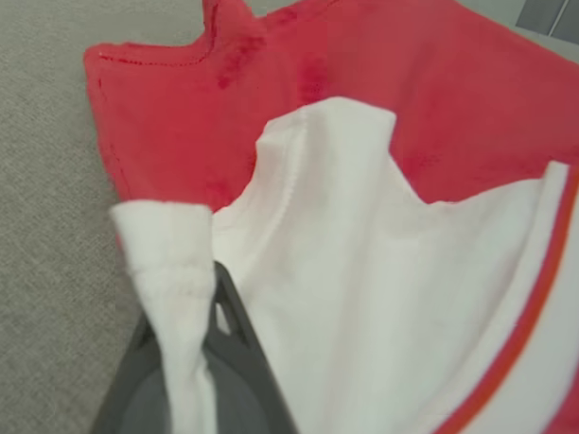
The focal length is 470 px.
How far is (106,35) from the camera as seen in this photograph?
250 mm

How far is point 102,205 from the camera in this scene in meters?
0.157

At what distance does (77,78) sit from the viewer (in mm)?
216

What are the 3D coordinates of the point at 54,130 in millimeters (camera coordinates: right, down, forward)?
(-99, -38, 185)

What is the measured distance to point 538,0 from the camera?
0.580 m

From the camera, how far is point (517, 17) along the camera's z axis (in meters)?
0.598

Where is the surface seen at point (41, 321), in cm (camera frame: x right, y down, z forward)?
(-7.2, 3.1, 12.5)

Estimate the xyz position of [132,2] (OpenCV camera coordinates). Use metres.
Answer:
(-0.099, -0.137, 0.290)

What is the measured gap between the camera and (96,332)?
0.125 m

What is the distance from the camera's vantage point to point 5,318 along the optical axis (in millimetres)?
124

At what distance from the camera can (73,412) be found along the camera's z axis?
10.9 centimetres

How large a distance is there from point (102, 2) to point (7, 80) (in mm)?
106

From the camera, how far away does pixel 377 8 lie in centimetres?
23.2
